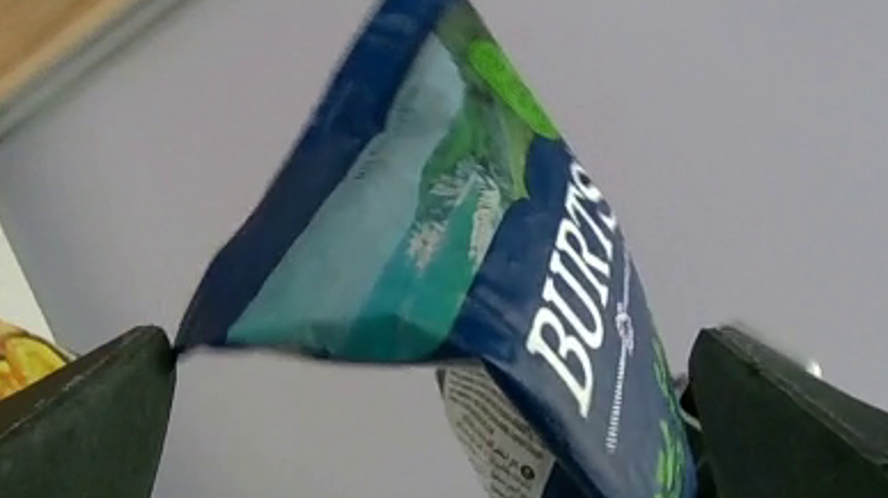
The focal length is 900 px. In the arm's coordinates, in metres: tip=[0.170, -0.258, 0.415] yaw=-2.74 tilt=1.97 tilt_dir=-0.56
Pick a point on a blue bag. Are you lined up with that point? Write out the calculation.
Blue bag: pixel (430, 228)
Where the gripper would land if it went straight down: (439, 358)
Error right in the picture ≈ -0.019 m
Error up in the picture ≈ -0.005 m, ignoring height (the point only appears above the landing spot because of the viewpoint)
Picture right, in the arm's axes = (cos(yaw), sin(yaw)) = (cos(-2.74), sin(-2.74)) = (-0.920, -0.391)
Picture up, in the arm's axes = (-sin(yaw), cos(yaw)) = (0.391, -0.920)
Move = error right · picture right + error up · picture up = -0.019 · (-0.920, -0.391) + (-0.005) · (0.391, -0.920) = (0.016, 0.012) m
Goal = tip + move = (0.170, -0.258) + (0.016, 0.012) = (0.186, -0.246) m
Length of the move = √(0.016² + 0.012²) = 0.02000 m
Lined up (within 0.02 m)? 0.02000 ≥ 0.02, so no
